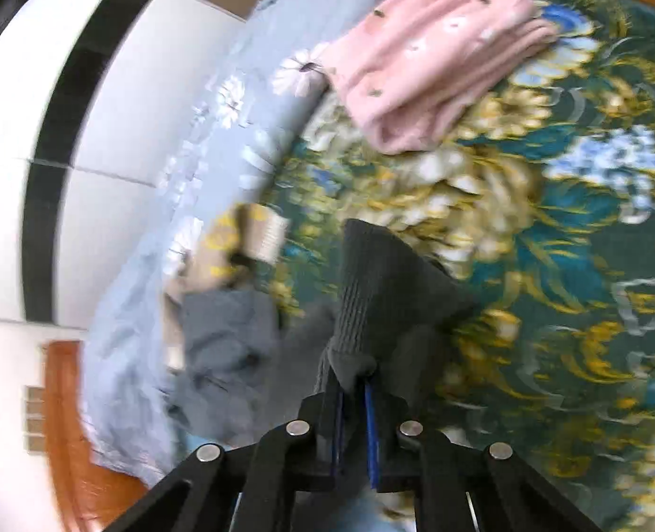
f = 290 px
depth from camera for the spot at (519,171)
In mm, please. 237
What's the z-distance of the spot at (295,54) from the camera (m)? 0.472
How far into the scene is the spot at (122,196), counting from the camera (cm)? 139.2
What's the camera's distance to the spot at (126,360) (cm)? 83.9
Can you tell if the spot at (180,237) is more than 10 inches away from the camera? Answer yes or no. yes
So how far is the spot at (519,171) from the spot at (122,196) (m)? 1.858
